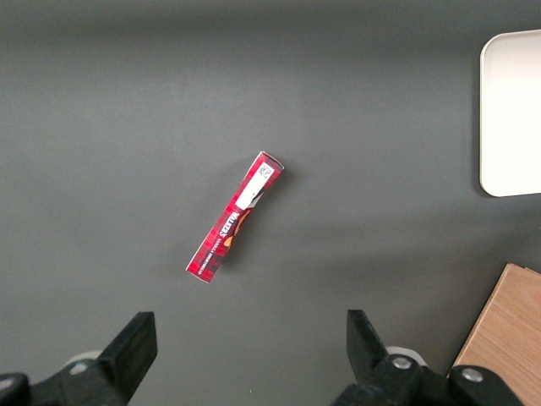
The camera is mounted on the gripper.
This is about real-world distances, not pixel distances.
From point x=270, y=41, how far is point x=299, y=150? 17.8 centimeters
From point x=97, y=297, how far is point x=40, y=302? 10.4 centimeters
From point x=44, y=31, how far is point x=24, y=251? 36.7 centimeters
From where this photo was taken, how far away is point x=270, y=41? 51.9 centimeters
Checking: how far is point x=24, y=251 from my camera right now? 57.4 centimeters
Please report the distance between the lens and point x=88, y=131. 54.2 centimeters
